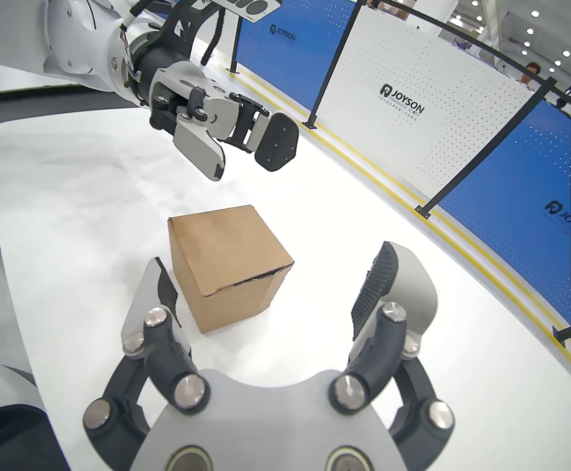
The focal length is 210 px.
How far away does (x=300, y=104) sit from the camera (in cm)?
228.2

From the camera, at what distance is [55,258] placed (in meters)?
0.21

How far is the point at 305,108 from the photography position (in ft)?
7.50

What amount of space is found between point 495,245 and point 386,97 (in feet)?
4.97

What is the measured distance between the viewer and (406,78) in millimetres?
1586

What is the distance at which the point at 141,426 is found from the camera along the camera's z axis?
0.06 meters

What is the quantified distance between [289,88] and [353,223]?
2409 mm

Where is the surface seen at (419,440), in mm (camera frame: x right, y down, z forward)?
(39, 55, 56)

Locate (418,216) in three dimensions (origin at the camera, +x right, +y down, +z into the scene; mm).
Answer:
(1267, -197, 1872)

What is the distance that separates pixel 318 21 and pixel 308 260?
2378 mm

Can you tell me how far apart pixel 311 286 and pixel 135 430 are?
247 millimetres

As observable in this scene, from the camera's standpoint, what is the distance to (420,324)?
7.7 cm

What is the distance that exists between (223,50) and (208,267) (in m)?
3.33

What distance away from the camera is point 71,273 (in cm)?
21.1

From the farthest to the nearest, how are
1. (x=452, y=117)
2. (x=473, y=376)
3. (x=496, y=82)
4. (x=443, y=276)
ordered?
(x=452, y=117), (x=496, y=82), (x=443, y=276), (x=473, y=376)

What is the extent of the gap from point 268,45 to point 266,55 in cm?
9.9

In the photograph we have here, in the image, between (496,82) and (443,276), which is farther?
(496,82)

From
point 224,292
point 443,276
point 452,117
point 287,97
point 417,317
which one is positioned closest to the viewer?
point 417,317

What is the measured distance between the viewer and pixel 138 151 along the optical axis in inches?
13.70

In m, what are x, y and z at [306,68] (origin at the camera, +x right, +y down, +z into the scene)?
(0.297, -1.653, 1.990)

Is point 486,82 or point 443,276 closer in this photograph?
point 443,276

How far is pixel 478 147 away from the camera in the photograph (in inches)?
58.01

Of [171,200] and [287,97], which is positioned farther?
[287,97]
